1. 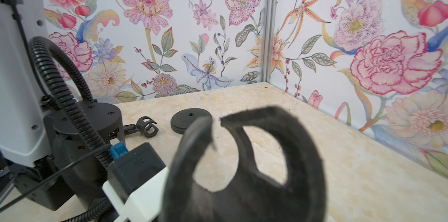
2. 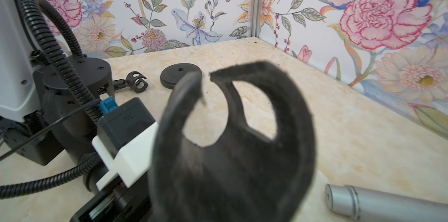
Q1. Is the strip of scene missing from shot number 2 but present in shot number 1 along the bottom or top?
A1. Top

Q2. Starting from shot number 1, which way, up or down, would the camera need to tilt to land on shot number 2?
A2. Down

